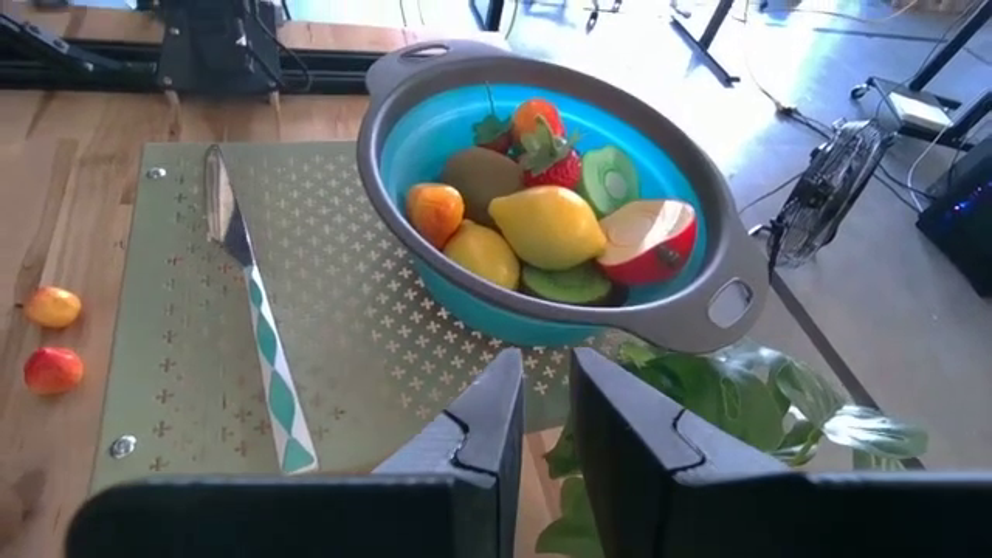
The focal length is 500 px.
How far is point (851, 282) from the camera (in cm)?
201.1
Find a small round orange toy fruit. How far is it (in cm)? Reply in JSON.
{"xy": [53, 307], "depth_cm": 36.6}
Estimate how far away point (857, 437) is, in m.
0.21
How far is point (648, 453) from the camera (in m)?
0.06
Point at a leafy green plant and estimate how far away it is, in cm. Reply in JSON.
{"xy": [749, 388], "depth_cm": 20.9}
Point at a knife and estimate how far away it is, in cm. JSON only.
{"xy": [225, 222], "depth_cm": 28.5}
